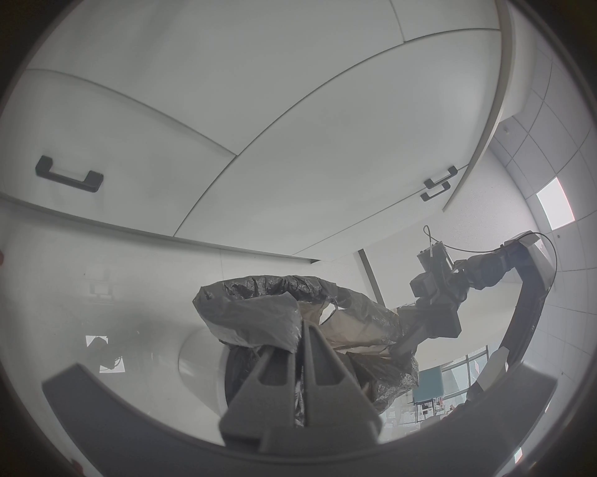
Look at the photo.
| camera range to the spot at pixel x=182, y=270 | 359 millimeters |
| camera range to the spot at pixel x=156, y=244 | 323 millimeters |
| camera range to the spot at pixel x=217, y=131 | 137 millimeters |
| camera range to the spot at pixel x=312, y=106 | 140 millimeters |
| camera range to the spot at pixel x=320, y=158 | 214 millimeters |
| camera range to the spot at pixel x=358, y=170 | 256 millimeters |
